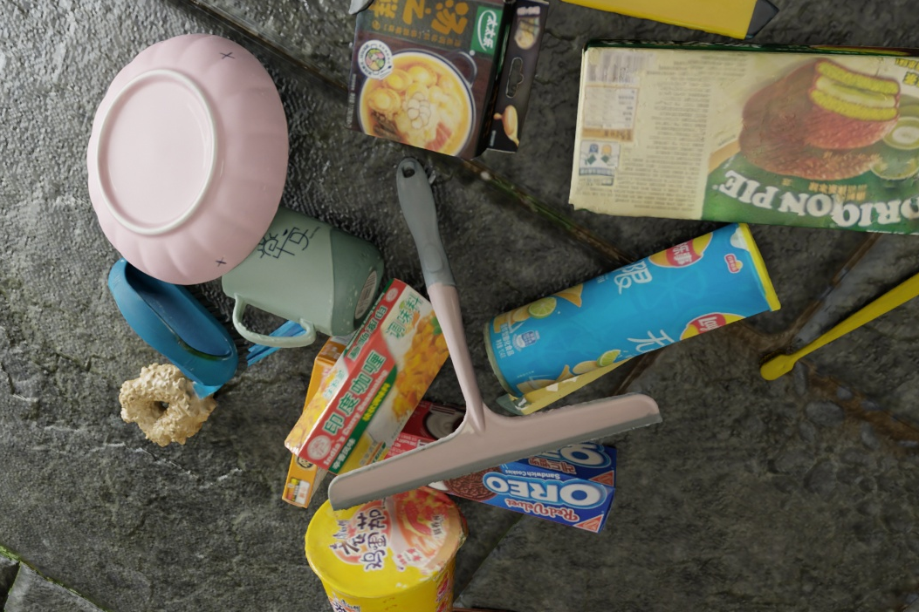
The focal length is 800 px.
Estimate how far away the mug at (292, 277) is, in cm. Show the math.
Opposite edges: (221, 277), (382, 277)
True span across the line of sight ≈ 12.7 cm
Span in the image = 382 - 221 = 161 px
Depth = focal length × true span / span in the image = 800 × 12.7 / 161 = 63.1 cm
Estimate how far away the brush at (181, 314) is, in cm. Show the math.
Opposite edges: (114, 263), (230, 380)
True span across the line of sight ≈ 13.9 cm
Span in the image = √((230 - 114)² + (380 - 263)²) = 165 px
Depth = focal length × true span / span in the image = 800 × 13.9 / 165 = 67.4 cm
